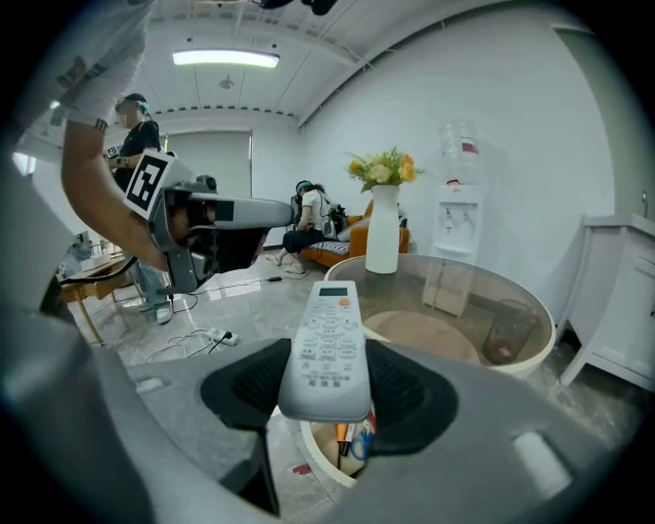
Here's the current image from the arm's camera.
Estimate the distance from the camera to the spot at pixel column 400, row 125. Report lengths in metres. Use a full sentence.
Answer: From the viewpoint of this photo, the spot at pixel column 400, row 125 is 1.20m away.
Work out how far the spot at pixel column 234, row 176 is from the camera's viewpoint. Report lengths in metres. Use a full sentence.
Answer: The spot at pixel column 234, row 176 sits 2.58m from the camera.
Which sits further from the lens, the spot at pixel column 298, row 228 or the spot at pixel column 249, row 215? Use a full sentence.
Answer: Measured from the camera, the farther of the spot at pixel column 249, row 215 and the spot at pixel column 298, row 228 is the spot at pixel column 298, row 228.
